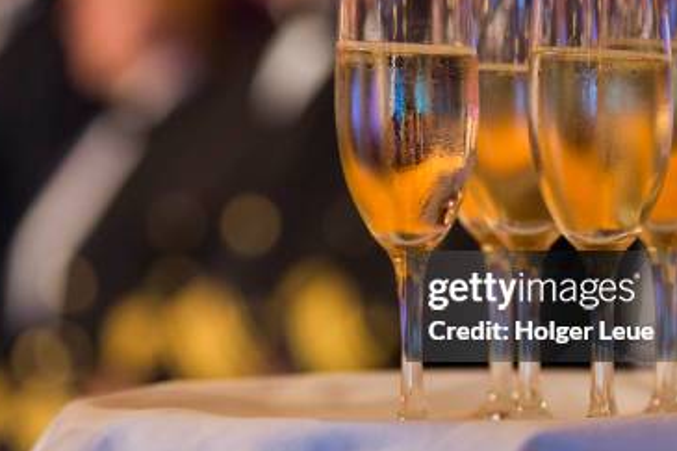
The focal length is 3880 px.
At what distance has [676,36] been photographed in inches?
85.1

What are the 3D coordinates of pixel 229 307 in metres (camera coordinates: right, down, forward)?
(-0.20, 0.15, 6.99)

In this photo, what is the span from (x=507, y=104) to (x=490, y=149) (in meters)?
0.03

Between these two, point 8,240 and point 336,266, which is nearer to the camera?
point 336,266

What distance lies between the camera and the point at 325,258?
682cm

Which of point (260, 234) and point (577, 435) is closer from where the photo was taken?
point (577, 435)

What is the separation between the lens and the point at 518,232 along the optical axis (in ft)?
6.92

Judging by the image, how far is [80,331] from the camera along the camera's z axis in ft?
24.7

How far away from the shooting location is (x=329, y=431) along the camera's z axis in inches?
71.3

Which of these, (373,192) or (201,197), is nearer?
(373,192)

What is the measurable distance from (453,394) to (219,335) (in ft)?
15.0

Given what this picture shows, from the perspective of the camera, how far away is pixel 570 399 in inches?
93.8

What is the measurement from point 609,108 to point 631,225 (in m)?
0.08

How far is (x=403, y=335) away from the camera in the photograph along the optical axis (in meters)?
2.01

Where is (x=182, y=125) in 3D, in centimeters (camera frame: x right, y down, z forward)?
(-31, -20, 780)

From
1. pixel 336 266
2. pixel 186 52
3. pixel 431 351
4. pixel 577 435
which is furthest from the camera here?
pixel 186 52

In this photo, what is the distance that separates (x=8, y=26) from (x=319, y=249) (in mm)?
2346

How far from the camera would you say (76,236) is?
804cm

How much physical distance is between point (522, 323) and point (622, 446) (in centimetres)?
29

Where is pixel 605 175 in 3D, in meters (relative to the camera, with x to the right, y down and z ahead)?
(0.13, -0.02, 1.90)

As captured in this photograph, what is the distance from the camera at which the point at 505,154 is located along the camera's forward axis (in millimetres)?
2081

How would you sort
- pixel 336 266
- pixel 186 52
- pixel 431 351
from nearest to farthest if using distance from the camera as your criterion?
pixel 431 351
pixel 336 266
pixel 186 52

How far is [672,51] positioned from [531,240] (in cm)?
13
